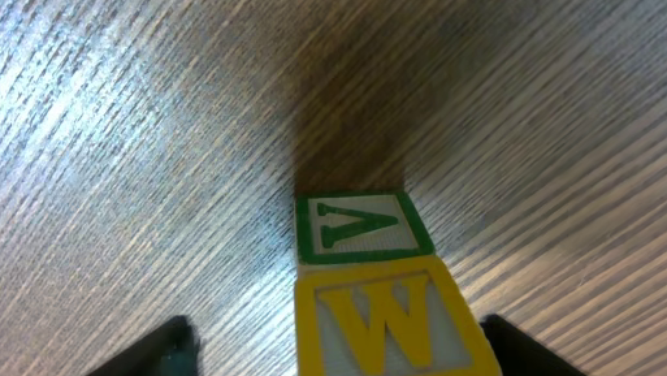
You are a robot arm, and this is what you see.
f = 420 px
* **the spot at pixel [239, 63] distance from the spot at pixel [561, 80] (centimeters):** 7.7
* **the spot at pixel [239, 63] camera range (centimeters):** 9.3
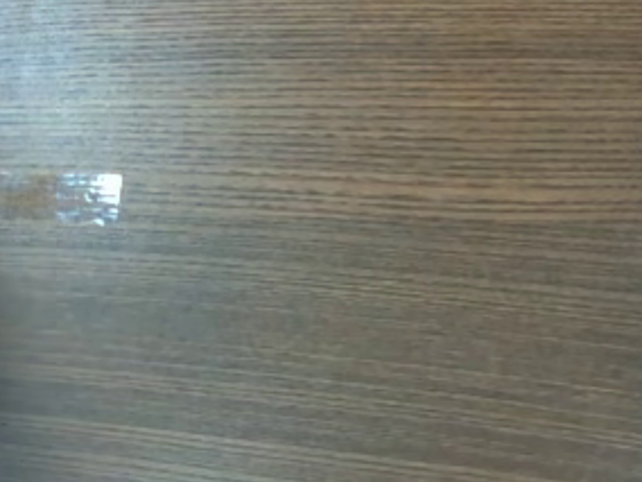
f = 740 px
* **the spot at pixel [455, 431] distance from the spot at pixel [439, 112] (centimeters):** 10.6
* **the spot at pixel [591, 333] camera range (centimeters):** 23.3
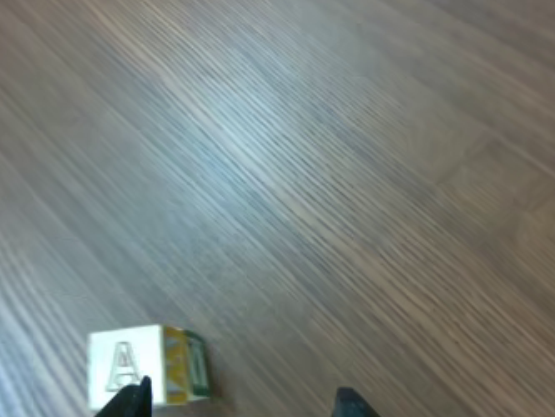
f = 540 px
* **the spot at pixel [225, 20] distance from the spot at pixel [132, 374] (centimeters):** 21.6
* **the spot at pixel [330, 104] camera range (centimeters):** 29.3
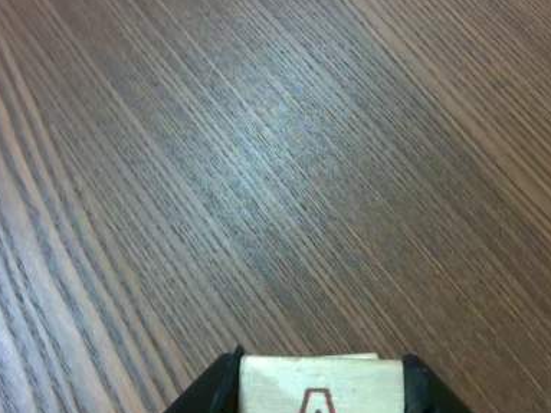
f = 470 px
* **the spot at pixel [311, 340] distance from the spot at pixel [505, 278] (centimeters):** 6.5
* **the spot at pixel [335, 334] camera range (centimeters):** 14.4
